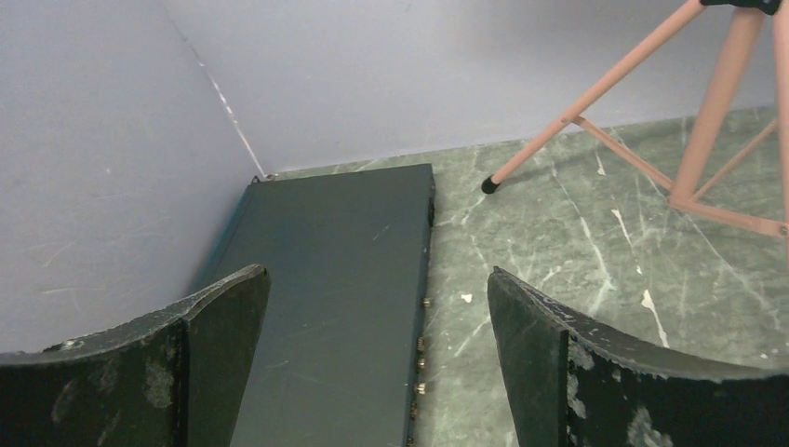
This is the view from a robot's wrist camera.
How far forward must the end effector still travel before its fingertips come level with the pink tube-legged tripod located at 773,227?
The forward distance from the fingertips along the approach axis to the pink tube-legged tripod located at 773,227 is 0.100 m.
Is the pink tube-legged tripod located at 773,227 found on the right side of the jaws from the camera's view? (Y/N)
Y.
